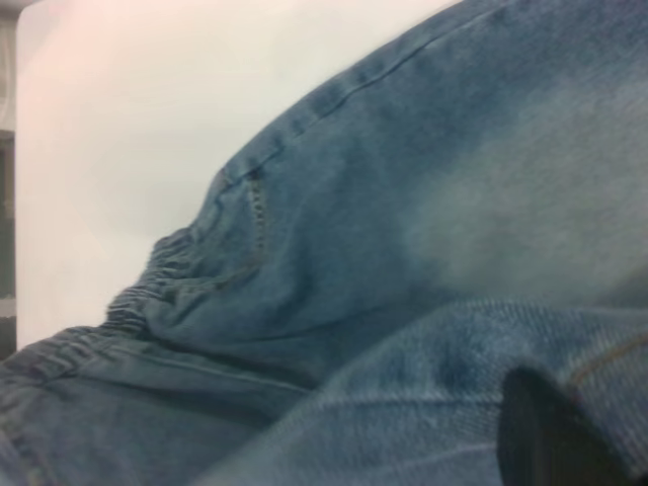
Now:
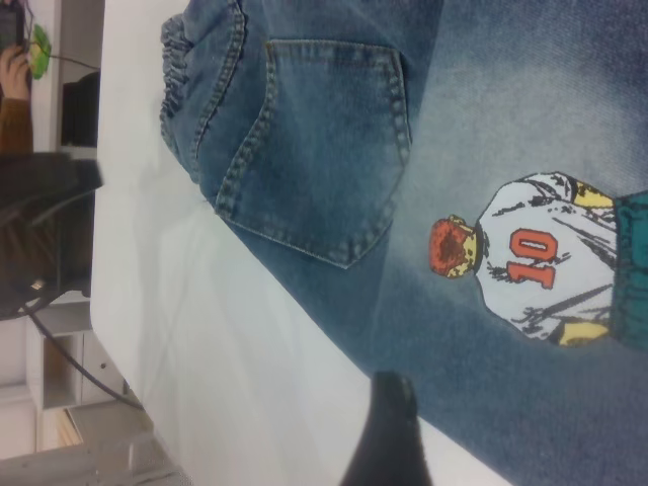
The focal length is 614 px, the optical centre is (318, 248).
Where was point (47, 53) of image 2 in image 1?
out of view
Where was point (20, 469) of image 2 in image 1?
out of view
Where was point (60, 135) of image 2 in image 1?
out of view
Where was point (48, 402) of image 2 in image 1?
out of view
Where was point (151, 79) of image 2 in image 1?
[78, 223]
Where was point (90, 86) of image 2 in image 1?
out of view
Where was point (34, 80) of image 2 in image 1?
out of view
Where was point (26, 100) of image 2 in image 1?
out of view
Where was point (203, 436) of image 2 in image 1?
out of view
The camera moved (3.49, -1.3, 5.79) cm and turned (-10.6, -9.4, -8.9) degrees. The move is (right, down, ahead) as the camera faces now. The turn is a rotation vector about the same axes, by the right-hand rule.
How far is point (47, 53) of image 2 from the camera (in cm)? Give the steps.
Same point in image 1: out of view, so can't triangulate
Estimated depth ≈ 150.4 cm
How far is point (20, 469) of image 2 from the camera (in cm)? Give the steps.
Same point in image 1: out of view, so can't triangulate
Estimated depth ≈ 144.9 cm
